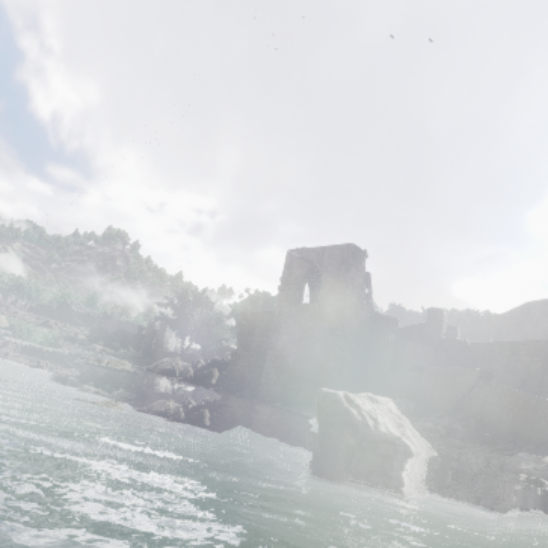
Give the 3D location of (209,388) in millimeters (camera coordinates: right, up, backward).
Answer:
(-5330, -9668, -38984)

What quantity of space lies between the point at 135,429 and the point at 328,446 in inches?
388

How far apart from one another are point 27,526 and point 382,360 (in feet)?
96.2

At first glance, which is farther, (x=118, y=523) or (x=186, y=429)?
(x=186, y=429)

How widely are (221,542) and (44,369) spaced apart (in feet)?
94.9

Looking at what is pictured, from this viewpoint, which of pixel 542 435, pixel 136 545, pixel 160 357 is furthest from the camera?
pixel 160 357

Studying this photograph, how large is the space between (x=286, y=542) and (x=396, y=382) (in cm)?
2309

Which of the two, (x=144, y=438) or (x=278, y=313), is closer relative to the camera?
(x=144, y=438)

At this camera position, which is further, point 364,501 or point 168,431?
point 168,431

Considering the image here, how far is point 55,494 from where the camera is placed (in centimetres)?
797

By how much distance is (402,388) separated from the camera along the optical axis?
29.8 m

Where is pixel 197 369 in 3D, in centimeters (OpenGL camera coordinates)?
(-694, -884, -4292)

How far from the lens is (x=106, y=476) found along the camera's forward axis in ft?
34.6

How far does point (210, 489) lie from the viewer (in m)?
12.1

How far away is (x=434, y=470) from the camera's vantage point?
1568 centimetres

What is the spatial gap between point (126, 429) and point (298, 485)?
9060mm

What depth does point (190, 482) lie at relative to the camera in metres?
12.4

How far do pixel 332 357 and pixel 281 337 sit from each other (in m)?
4.83

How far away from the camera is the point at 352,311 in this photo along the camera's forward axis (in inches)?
1292

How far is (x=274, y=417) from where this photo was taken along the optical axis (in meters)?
27.5

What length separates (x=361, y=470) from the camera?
1358 cm

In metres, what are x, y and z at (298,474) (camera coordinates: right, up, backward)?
(0.71, -5.98, -13.71)

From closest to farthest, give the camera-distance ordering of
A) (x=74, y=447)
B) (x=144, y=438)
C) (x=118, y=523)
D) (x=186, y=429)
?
(x=118, y=523) → (x=74, y=447) → (x=144, y=438) → (x=186, y=429)
